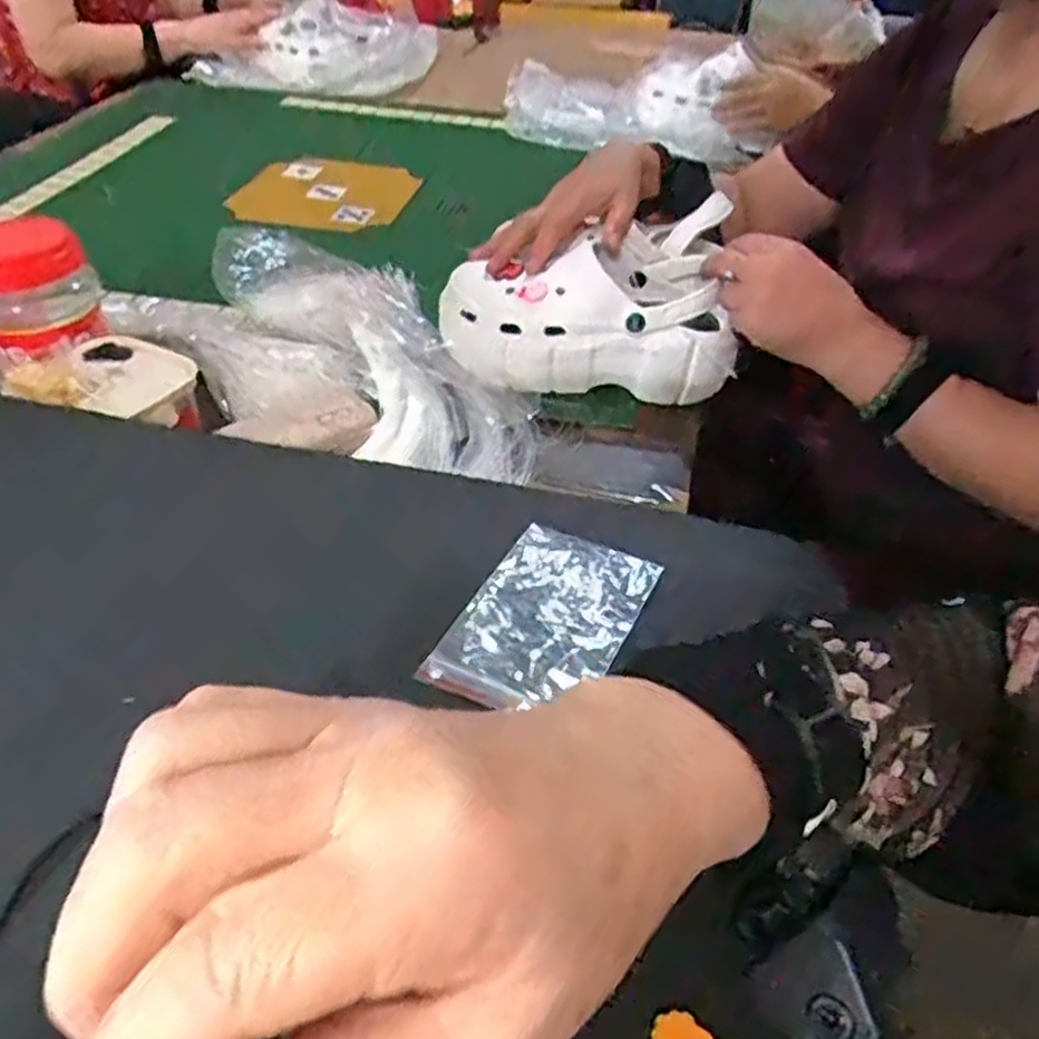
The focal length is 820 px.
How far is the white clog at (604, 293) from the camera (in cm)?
71.2
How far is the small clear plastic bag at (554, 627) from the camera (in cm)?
36.9
